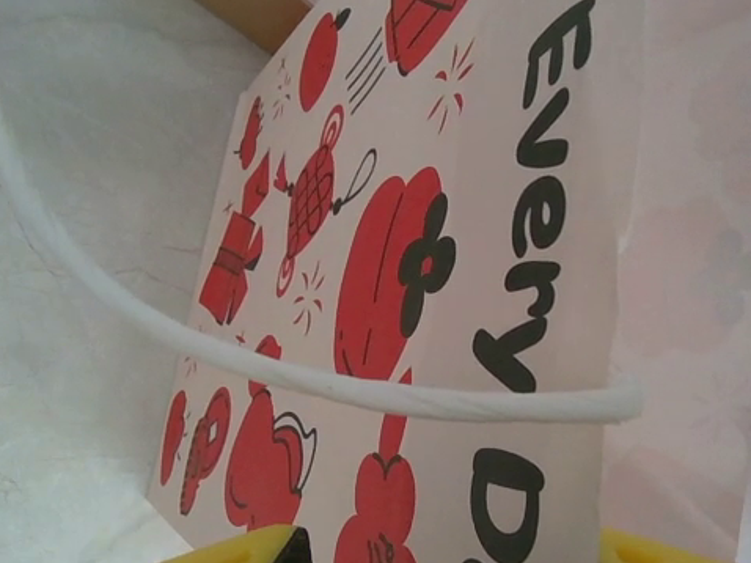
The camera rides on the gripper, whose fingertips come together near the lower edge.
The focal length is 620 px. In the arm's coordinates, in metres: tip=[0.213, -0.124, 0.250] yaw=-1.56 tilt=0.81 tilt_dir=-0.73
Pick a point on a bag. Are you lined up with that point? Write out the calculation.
Bag: pixel (453, 338)
Going straight down, the gripper lands at: (433, 556)
Error right in the image ≈ 0.006 m
Error up in the image ≈ 0.033 m
Image right, in the arm's axes = (cos(yaw), sin(yaw)) = (cos(-1.56), sin(-1.56)) = (0.011, -1.000)
Image up, in the arm's axes = (-sin(yaw), cos(yaw)) = (1.000, 0.011)
Move = error right · image right + error up · image up = 0.006 · (0.011, -1.000) + 0.033 · (1.000, 0.011) = (0.033, -0.006) m
Target = tip + move = (0.213, -0.124) + (0.033, -0.006) = (0.246, -0.130) m
Distance to move = √(0.033² + (-0.006)²) = 0.034 m
Lined up (within 0.02 m)? 0.034 ≥ 0.02, so no
